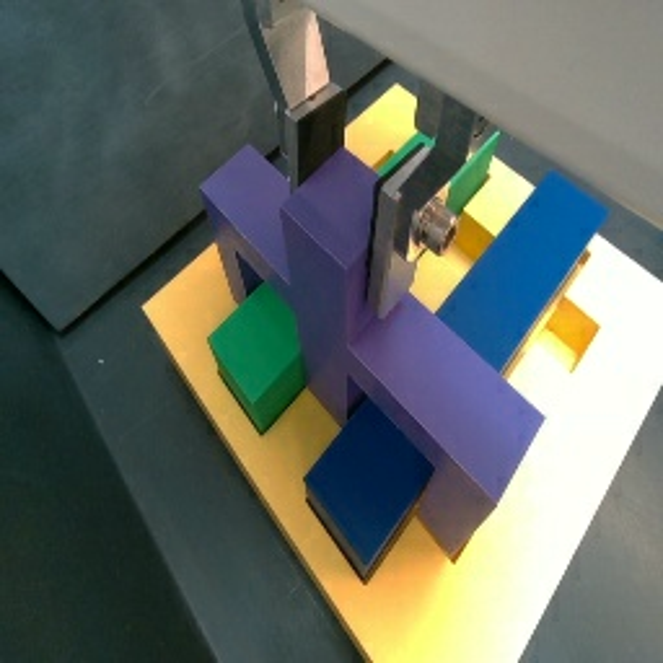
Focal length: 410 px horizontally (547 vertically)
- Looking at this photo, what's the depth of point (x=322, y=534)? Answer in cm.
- Approx. 18.7 cm.
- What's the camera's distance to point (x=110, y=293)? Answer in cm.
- Approx. 31.3 cm.
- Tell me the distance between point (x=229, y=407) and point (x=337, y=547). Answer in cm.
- Approx. 7.7 cm.
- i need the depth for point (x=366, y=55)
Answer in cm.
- Approx. 39.8 cm.
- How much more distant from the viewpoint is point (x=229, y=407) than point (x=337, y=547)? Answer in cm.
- Approx. 2.9 cm.
